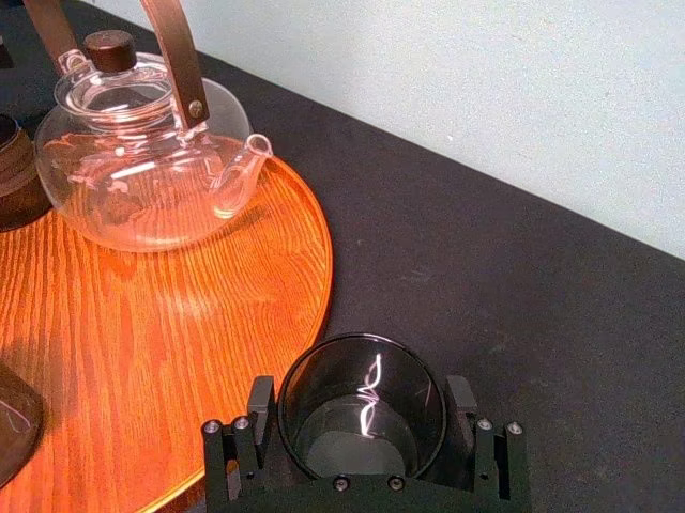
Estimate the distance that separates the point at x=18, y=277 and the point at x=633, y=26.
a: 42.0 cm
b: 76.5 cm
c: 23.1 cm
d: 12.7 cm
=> a: 42.0 cm
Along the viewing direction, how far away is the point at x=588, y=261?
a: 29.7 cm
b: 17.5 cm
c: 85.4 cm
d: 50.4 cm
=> a: 29.7 cm
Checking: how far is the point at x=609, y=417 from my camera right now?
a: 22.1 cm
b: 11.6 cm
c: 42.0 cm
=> a: 22.1 cm
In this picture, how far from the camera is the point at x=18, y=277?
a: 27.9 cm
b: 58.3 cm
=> a: 27.9 cm
